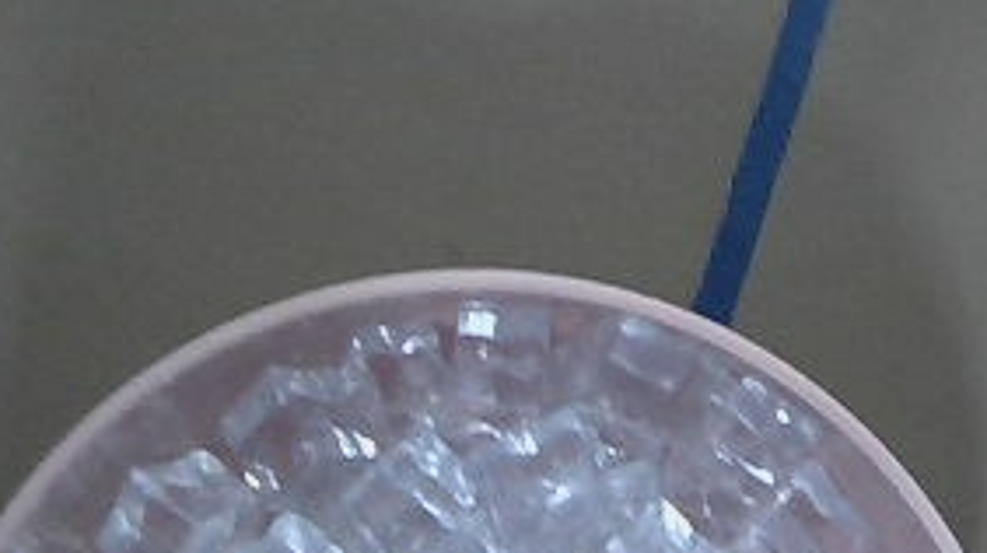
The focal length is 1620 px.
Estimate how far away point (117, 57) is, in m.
0.385
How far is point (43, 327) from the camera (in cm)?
38.5
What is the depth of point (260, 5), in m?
0.385
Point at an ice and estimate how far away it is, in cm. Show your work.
Position in the image: (187, 509)
Edge pixels: (128, 483), (225, 552)
Size in the image = sqrt((225 - 128)^2 + (552 - 483)^2) = 119 px
Real size: about 2.5 cm
Distance from the camera = focal length * real size / size in the image = 1620 * 2.5 / 119 = 34.0 cm
